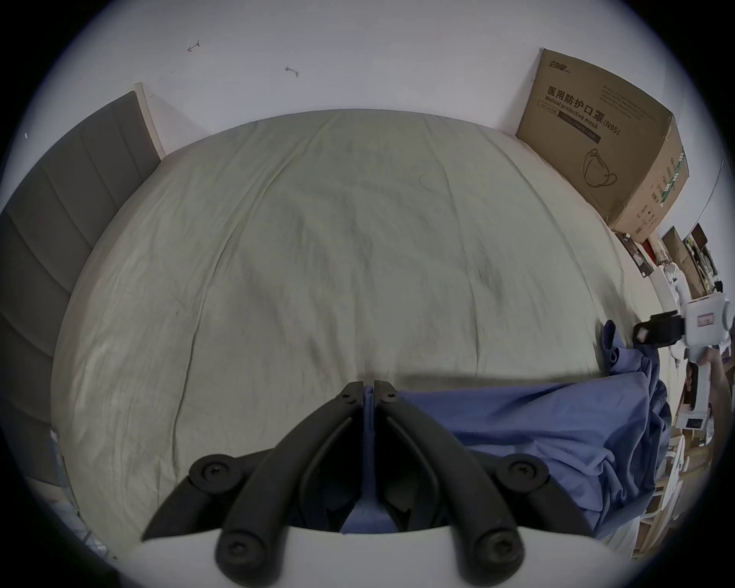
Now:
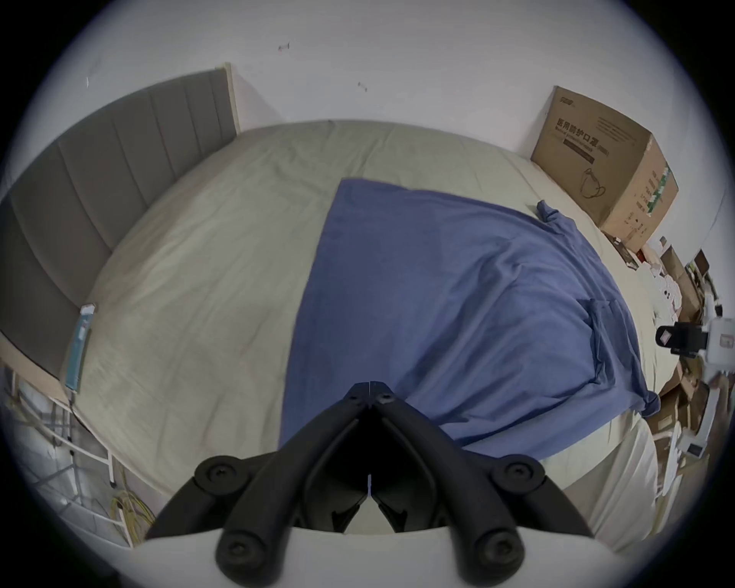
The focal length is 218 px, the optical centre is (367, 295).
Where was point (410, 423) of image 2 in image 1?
on the gripper
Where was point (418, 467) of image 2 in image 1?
on the gripper
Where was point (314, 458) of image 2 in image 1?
on the gripper
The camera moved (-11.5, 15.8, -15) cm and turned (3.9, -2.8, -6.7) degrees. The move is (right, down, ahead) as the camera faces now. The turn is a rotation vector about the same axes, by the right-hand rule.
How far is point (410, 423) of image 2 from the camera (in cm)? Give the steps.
Match in image 1: it moves with the camera, so can't triangulate
Depth ≈ 7.1 cm
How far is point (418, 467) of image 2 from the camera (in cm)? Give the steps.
Match in image 1: it moves with the camera, so can't triangulate
Depth ≈ 5.5 cm
